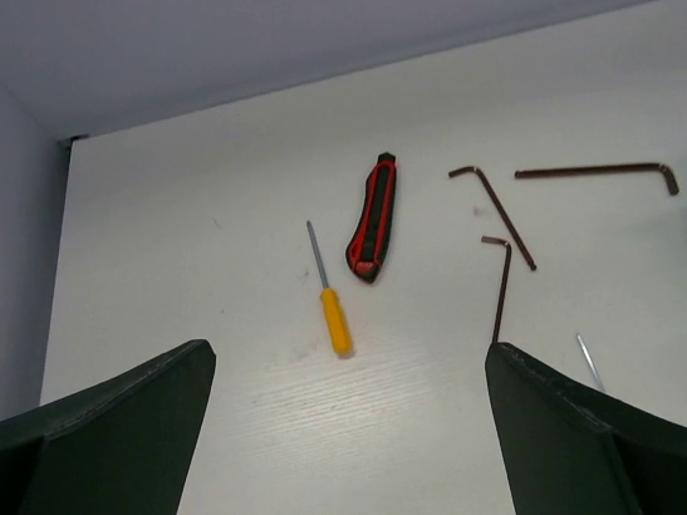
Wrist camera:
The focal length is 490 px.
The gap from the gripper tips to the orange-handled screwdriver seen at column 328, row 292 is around 337 mm.
